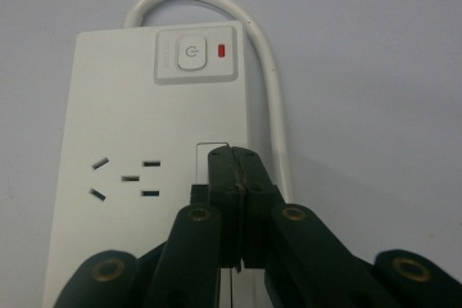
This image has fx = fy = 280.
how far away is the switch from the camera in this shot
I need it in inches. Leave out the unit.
5.0
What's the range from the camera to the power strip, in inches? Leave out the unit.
4.9
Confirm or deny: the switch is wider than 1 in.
No
